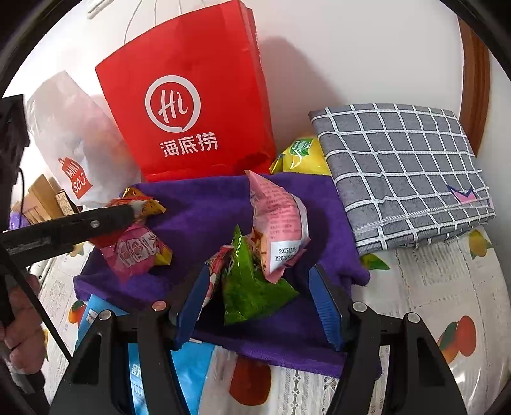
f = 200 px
Counting pixel columns from the left edge, does the blue packet near [192, 360] sit in a lower-numbered column than the pale pink packet near [279, 238]?
yes
Which way, right or left in the image, would the blue packet near [192, 360] be shoved if the pale pink packet near [279, 238] were pushed straight into it?
left
